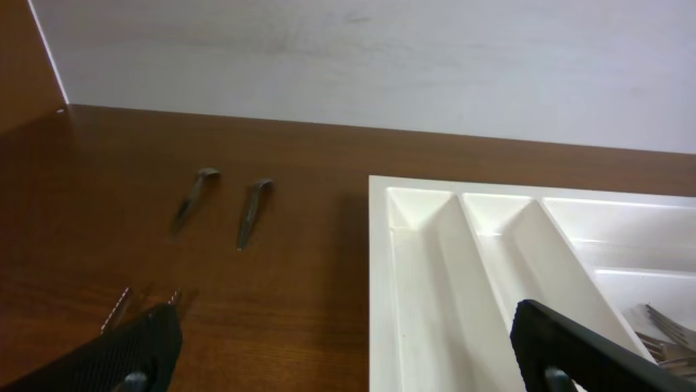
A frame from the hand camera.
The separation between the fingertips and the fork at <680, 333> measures 13.3 in.
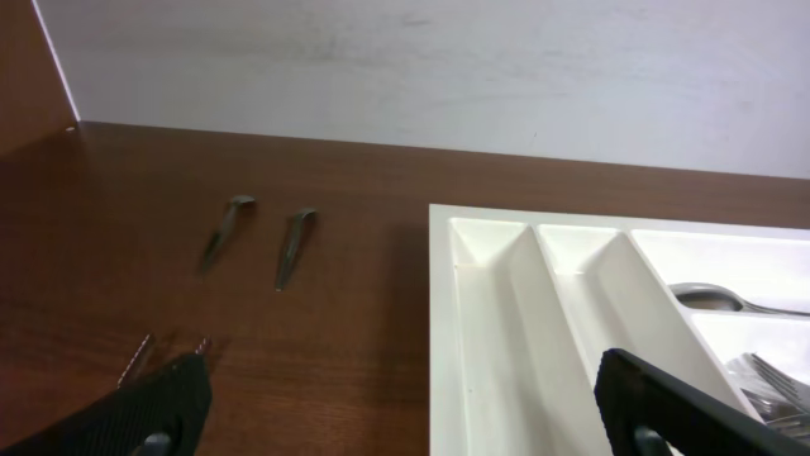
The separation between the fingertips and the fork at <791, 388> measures 13.2 in.
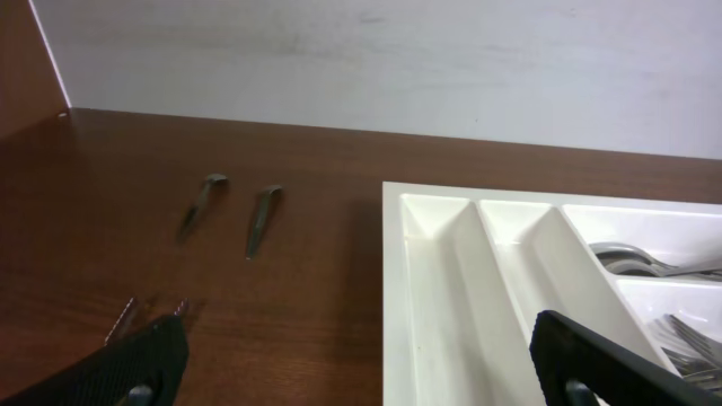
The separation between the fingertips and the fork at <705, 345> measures 13.3 in.
